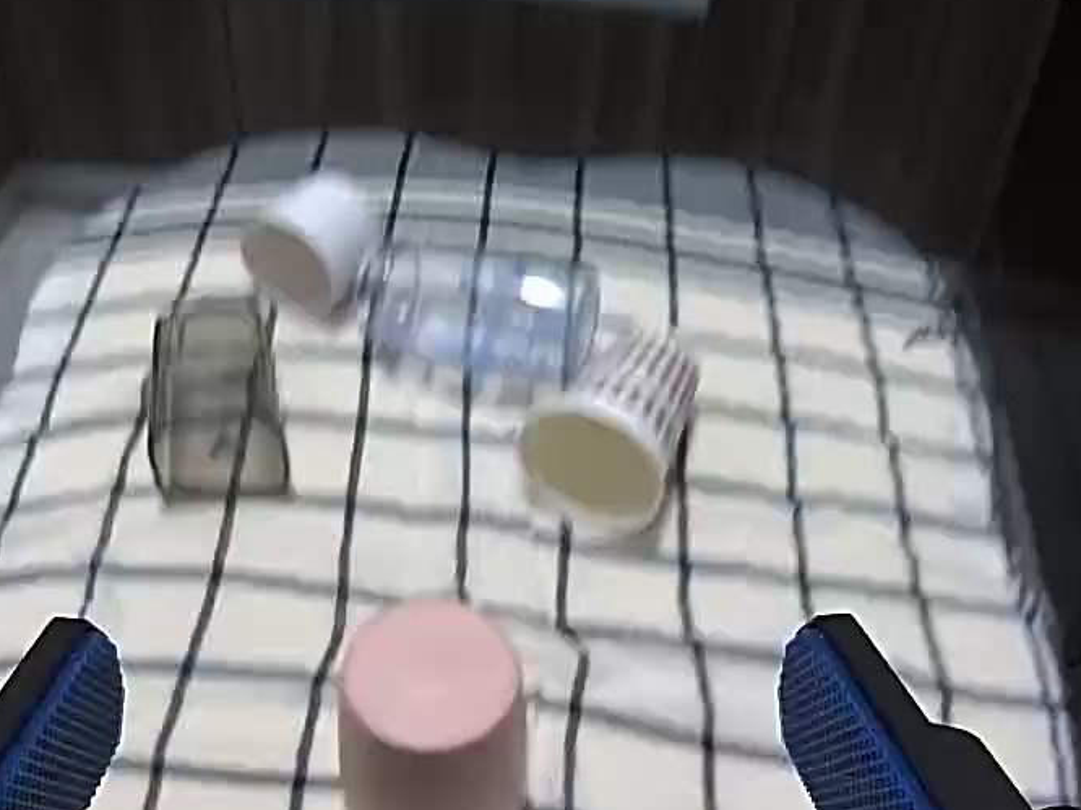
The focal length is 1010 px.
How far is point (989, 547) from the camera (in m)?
0.462
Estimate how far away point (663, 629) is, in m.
0.439
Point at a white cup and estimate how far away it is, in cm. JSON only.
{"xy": [314, 241], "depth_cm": 55.0}
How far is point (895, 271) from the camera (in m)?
0.621
